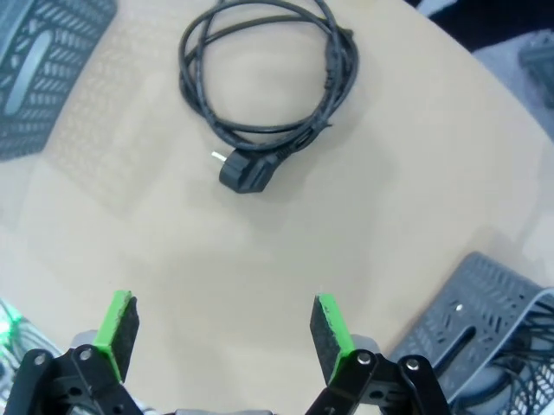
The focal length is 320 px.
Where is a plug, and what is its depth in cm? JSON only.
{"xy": [247, 172], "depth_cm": 26.3}
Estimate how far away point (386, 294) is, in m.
0.32
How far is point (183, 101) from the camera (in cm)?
28.4
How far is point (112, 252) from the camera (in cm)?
31.8
